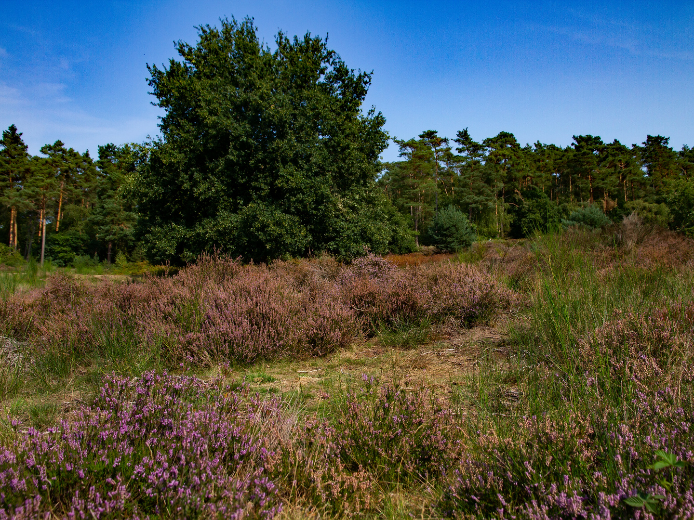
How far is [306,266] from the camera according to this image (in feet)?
27.4

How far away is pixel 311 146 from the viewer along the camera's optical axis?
1502 centimetres

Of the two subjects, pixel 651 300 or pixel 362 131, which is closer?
pixel 651 300

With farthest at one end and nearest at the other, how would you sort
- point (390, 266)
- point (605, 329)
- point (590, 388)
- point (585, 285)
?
point (390, 266) → point (585, 285) → point (605, 329) → point (590, 388)

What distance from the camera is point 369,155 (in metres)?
17.7

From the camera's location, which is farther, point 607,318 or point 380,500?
point 607,318

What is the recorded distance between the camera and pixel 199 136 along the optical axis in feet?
52.1

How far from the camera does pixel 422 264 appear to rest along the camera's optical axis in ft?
26.8

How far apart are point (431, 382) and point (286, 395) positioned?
1.11 m

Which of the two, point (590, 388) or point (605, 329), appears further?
point (605, 329)

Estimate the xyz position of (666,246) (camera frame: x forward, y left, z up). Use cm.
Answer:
(754, -663, 29)

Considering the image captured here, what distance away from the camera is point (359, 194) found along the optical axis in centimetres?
1588

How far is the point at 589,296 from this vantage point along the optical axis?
3.14 metres

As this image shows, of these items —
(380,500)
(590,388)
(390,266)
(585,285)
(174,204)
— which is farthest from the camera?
(174,204)

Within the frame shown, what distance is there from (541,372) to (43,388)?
3.85 meters

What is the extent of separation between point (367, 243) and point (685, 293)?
454 inches

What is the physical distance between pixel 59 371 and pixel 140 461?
2502 millimetres

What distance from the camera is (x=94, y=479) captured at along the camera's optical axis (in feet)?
5.04

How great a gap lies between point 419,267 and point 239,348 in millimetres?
4185

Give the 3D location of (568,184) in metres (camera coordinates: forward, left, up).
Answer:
(48.49, -29.19, 9.99)

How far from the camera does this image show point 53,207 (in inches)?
1675

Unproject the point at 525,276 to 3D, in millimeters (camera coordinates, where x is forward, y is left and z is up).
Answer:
(5747, -2775, -250)

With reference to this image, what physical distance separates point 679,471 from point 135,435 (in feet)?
7.15
